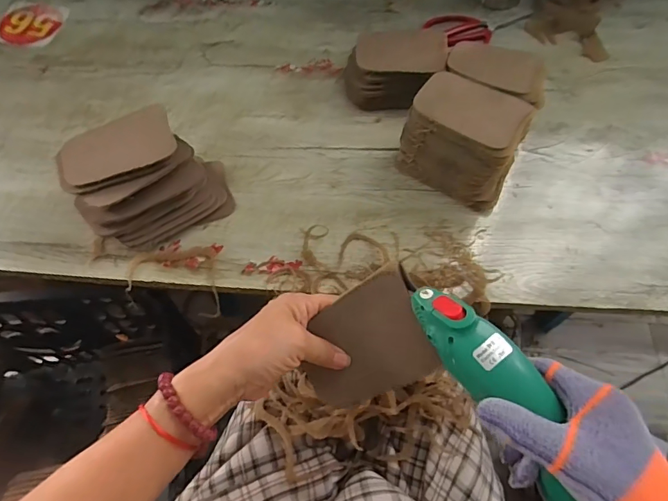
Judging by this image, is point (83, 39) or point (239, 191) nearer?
point (239, 191)

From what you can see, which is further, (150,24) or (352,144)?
(150,24)

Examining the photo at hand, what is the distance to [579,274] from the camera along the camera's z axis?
1.655 feet

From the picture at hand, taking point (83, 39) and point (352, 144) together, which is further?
point (83, 39)

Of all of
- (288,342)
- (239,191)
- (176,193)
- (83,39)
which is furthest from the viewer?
(83,39)

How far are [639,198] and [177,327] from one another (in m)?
0.656

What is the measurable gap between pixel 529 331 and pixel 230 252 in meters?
0.777

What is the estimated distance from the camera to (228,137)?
605mm

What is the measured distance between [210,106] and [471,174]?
0.382m

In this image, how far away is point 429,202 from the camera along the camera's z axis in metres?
0.551

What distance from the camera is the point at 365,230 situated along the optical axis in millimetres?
528

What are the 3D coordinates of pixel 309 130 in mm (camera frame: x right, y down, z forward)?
(-35, -170, 617)

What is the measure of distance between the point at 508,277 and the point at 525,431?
0.872ft

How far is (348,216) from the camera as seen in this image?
538 mm

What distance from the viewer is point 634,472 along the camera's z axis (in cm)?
24.4

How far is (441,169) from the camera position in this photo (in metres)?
0.532

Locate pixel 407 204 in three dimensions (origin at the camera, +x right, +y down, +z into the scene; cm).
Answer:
(9.3, -5.8, 55.0)

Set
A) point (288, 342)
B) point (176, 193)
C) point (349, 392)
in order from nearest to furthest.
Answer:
point (288, 342) < point (349, 392) < point (176, 193)

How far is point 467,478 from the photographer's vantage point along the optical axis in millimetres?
418

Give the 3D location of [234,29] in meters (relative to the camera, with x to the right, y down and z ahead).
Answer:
(-0.165, -0.368, 0.727)

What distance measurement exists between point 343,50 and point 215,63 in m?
0.202

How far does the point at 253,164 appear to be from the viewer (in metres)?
0.580

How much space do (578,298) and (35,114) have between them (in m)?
0.747
